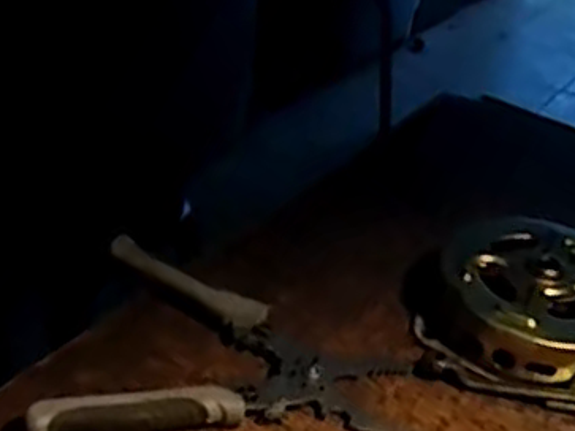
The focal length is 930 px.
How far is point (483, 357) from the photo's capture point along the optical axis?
48.1 cm

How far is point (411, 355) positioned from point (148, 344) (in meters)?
0.14

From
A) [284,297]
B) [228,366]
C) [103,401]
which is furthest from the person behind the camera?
[284,297]

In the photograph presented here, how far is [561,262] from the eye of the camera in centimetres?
51.3

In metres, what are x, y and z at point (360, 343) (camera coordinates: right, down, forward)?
(0.039, 0.068, 0.493)

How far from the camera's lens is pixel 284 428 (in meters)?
0.44

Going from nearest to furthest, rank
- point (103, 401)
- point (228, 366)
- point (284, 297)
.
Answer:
1. point (103, 401)
2. point (228, 366)
3. point (284, 297)

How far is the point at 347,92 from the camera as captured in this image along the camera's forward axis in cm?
247.3

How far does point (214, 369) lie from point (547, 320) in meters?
0.17

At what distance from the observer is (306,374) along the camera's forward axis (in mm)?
458

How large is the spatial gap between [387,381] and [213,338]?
9.3cm

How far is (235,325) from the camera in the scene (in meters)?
0.48

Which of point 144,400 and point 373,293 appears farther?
point 373,293

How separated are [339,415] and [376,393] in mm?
26

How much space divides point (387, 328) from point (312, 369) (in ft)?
0.21

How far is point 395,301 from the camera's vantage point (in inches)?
20.83

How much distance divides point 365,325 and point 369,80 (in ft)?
6.69

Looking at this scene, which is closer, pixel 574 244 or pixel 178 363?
pixel 178 363

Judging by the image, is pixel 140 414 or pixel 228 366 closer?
pixel 140 414

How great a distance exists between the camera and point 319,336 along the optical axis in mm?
493

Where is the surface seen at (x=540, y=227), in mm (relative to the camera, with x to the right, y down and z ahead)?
(147, 7, 547)

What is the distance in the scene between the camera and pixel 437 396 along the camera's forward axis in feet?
1.54

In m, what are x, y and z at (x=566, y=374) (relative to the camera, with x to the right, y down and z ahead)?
(0.141, 0.081, 0.476)
